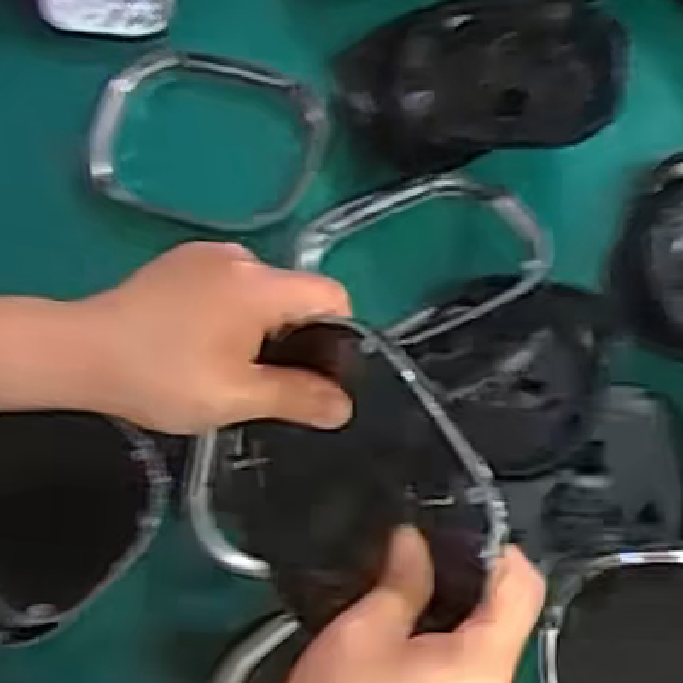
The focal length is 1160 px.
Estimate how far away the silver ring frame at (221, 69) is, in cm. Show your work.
Opposite edges: (87, 139), (329, 139)
Actual size ≈ 15.6 cm
Size in pixels = 329 − 87 = 242 px
Distance = focal length × actual size ÷ size in pixels = 1160 × 15.6 ÷ 242 = 74.8 cm
